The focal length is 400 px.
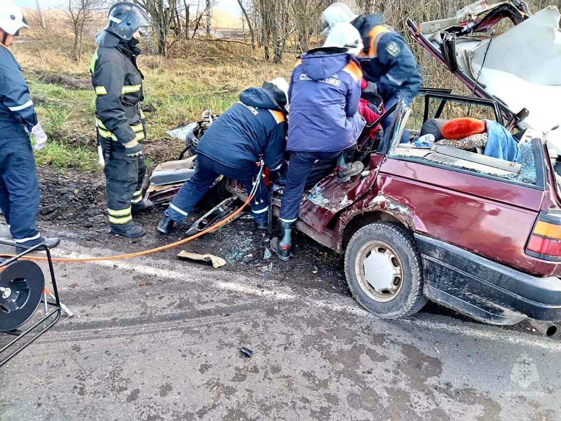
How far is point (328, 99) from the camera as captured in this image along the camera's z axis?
122 inches

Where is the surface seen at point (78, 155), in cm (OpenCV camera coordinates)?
(-305, -83, 601)

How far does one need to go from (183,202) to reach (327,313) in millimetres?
1893

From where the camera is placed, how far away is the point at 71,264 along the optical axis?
3586mm

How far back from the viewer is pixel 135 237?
4152mm

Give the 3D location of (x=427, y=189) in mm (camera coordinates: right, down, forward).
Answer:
(976, -141, 2629)

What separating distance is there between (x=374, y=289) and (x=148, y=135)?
558 cm

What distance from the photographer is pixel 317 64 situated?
309 cm

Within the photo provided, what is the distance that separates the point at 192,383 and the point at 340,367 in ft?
3.04

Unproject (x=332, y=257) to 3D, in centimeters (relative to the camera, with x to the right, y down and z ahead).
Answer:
(51, 46, 388)

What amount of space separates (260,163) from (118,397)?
7.66 ft

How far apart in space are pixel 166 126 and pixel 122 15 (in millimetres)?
4396

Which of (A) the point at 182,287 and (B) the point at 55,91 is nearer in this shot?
(A) the point at 182,287

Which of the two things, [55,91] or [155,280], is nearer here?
[155,280]

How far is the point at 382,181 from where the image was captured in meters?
2.93

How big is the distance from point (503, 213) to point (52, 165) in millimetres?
5764

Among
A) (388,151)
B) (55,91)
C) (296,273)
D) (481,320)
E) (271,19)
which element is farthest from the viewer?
(271,19)

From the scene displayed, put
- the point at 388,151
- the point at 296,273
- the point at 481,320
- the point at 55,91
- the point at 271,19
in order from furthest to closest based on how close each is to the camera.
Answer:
the point at 271,19 > the point at 55,91 > the point at 296,273 > the point at 388,151 > the point at 481,320

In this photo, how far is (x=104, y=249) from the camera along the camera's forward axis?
389 centimetres

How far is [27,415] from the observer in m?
2.12

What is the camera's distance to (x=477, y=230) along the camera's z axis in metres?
2.39

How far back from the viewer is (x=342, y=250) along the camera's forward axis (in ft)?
11.3
